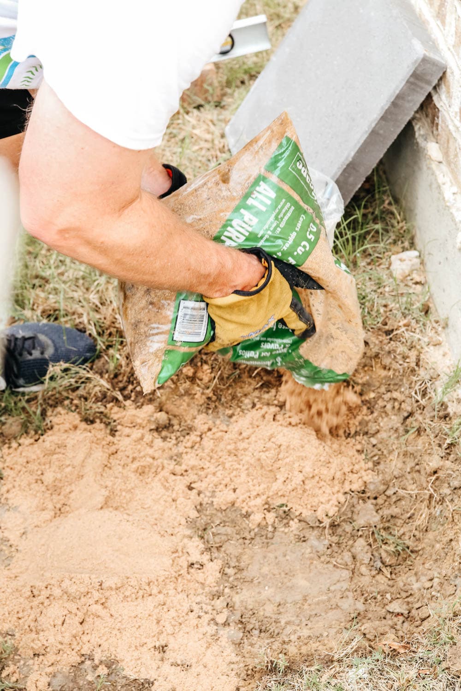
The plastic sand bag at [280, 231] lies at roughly 4.3ft from the camera.
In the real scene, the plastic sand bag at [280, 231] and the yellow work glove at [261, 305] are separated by 0.4ft, point to point.
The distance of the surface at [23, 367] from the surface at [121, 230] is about 1.9ft.
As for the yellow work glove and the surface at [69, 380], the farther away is the surface at [69, 380].
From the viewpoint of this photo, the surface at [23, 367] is 5.3ft away.
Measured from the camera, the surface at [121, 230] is 3.7ft away.
